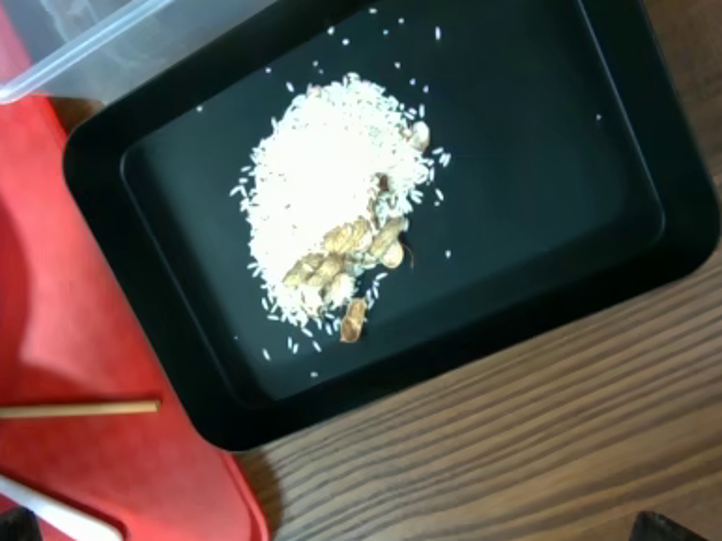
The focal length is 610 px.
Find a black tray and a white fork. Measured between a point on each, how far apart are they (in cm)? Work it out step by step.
Black tray: at (573, 223), depth ≈ 29.9 cm
White fork: at (83, 526), depth ≈ 39.0 cm
Gap across the image ≈ 33.3 cm
Depth gap = 39.0 − 29.9 = 9.1 cm
Total distance = √(gap across the image² + depth gap²) = √(33.3² + 9.1²) = 34.5 cm
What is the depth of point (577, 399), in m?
0.319
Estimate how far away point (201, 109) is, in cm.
32.1
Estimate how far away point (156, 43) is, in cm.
26.0
